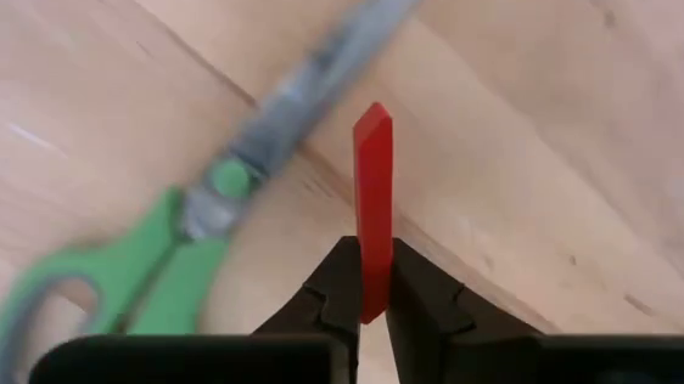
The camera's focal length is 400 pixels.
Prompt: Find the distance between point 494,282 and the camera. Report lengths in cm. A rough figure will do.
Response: 12 centimetres

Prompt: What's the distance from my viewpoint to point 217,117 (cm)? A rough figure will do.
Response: 11 centimetres

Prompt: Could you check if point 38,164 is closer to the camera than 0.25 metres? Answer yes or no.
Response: yes

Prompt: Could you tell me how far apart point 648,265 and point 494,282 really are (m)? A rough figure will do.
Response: 0.05 metres

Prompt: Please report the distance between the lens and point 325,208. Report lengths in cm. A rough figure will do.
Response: 12 centimetres

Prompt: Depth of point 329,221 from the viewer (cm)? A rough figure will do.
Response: 12 centimetres

